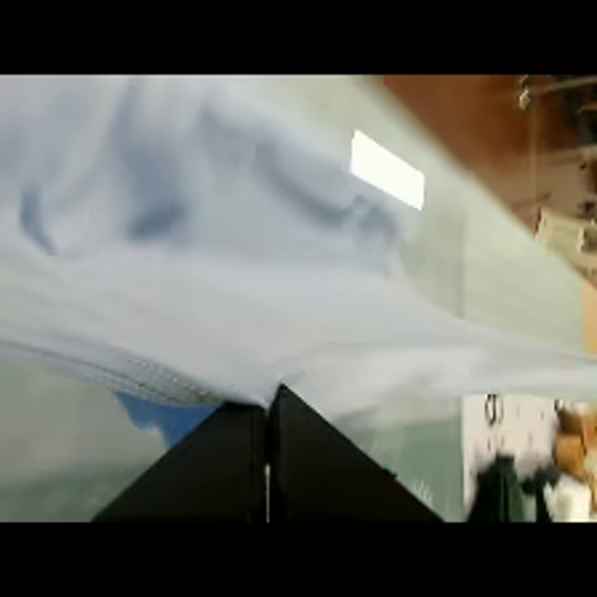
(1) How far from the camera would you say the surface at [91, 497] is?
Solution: Looks like 41.8 centimeters.
